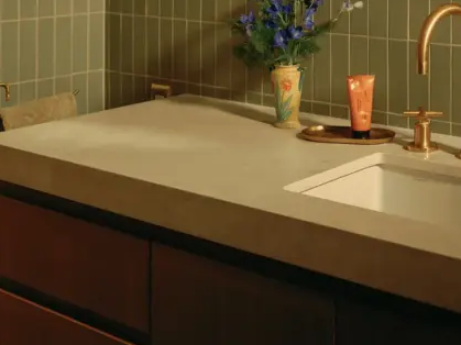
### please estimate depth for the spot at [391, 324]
approx. 207cm

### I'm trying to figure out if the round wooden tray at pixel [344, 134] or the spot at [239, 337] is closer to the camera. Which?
the spot at [239, 337]

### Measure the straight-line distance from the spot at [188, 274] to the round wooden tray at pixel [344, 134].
approx. 53cm

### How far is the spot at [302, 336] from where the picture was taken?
approx. 217cm

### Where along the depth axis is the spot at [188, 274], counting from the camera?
approx. 232cm

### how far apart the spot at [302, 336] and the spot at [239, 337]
approx. 14cm

